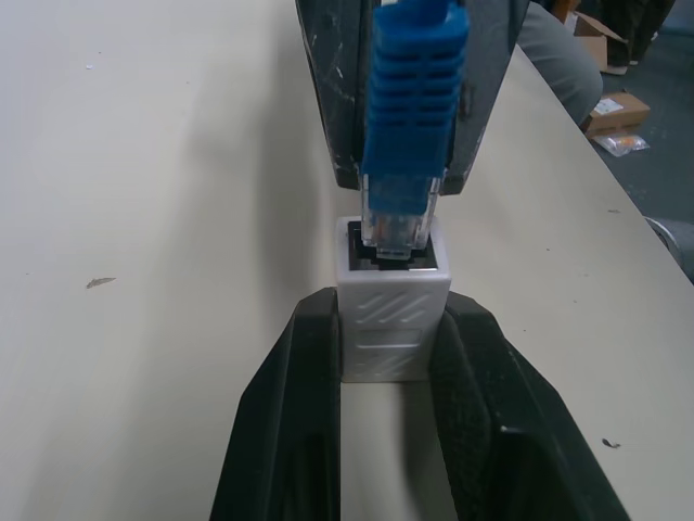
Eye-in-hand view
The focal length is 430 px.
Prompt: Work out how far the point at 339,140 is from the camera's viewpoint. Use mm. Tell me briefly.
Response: It's roughly 69 millimetres from the lens.

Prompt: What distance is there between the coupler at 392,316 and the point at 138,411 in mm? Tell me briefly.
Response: I get 62 millimetres.

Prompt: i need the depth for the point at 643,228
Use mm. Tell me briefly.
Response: Somewhere near 139 millimetres.

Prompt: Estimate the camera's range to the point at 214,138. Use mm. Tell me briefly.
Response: Somewhere near 170 millimetres.

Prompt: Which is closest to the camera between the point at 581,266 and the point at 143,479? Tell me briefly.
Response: It looks like the point at 143,479 is nearer.

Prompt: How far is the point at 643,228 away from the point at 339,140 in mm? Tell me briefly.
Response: Looks like 122 millimetres.

